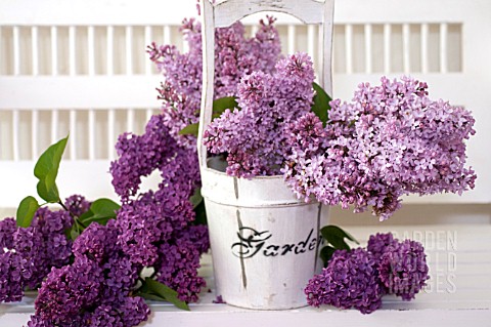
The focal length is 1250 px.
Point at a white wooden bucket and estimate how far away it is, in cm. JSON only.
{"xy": [261, 240], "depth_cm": 140.0}
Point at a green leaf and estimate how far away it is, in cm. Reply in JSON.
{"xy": [49, 171], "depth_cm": 145.8}
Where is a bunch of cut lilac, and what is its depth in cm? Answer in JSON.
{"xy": [381, 149], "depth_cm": 130.9}
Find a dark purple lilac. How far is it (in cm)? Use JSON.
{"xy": [347, 282], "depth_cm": 137.5}
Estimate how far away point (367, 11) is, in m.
1.805
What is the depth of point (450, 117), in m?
1.315
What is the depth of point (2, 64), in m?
1.905
